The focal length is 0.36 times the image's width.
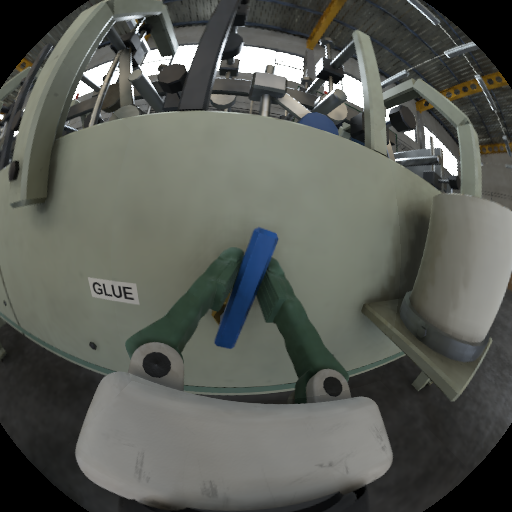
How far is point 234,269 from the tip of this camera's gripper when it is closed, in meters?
0.03

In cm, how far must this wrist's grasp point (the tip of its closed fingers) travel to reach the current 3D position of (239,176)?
7.8

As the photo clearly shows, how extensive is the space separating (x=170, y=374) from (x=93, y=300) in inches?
7.90

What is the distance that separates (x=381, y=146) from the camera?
156 mm

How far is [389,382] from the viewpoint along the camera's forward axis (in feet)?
1.99

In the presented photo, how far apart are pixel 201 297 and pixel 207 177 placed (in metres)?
0.10

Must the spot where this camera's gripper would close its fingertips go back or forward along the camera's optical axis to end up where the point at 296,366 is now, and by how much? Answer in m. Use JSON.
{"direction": "back", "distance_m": 0.057}

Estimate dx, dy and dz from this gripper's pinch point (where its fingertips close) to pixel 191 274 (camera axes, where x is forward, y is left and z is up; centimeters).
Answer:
(2.8, 5.4, -0.8)

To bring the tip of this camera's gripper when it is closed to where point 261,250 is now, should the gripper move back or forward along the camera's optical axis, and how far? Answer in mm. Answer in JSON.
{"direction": "back", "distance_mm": 26}

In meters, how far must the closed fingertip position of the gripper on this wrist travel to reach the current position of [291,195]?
0.08

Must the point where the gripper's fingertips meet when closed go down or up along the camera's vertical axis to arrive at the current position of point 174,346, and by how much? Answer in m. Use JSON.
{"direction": "down", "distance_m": 0.023}

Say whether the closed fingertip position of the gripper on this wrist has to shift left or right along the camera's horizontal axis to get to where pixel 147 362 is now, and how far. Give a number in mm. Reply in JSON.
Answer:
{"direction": "left", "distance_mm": 28}

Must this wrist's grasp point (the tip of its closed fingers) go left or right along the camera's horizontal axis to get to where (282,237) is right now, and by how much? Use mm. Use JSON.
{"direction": "right", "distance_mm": 30}

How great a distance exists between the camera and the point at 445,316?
10.3cm

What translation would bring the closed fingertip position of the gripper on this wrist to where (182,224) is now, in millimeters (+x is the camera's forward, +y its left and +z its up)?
(14, 58, 37)

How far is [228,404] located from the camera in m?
0.03

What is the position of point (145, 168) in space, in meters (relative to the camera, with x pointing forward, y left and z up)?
(0.129, 0.097, 0.077)

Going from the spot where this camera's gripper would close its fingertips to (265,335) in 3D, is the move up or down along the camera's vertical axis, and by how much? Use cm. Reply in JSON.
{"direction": "down", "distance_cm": 8.1}

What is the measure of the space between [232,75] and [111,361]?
65.3 cm

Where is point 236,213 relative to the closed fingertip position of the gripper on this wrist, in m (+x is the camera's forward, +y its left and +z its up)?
(0.018, 0.011, 0.046)
